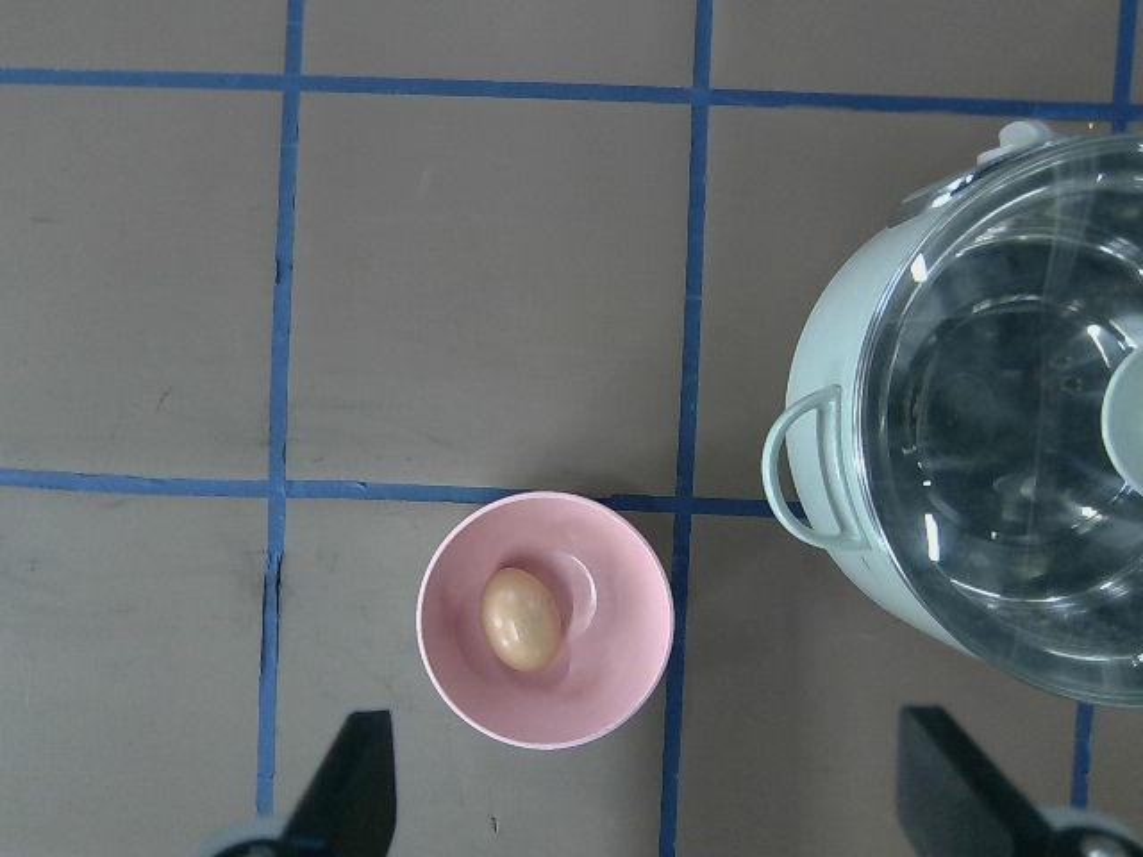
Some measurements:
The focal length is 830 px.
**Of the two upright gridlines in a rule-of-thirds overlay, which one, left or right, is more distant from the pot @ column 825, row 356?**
Left.

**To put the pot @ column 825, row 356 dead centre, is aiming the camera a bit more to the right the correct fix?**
Yes.

